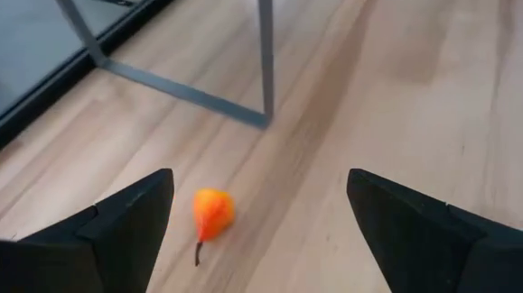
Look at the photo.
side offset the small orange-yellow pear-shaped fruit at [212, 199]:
Left: 3 cm.
